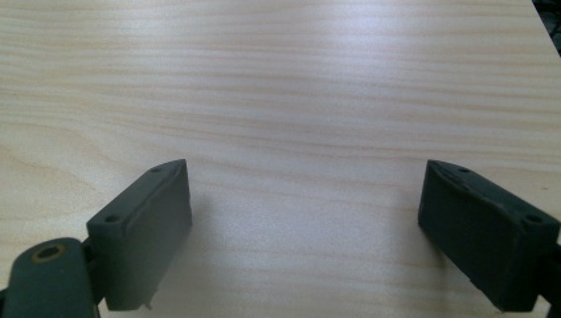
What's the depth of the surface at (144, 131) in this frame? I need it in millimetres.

The camera is 119 millimetres from the surface at (144, 131).

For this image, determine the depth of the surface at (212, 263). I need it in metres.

Roughly 0.095 metres.

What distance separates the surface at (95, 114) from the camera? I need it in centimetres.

Looks like 12.3 centimetres.

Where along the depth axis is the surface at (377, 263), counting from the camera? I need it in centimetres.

Roughly 9.6 centimetres.

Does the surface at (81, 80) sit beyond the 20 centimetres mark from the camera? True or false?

False

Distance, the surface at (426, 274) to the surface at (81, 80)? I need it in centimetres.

About 16.4 centimetres apart.

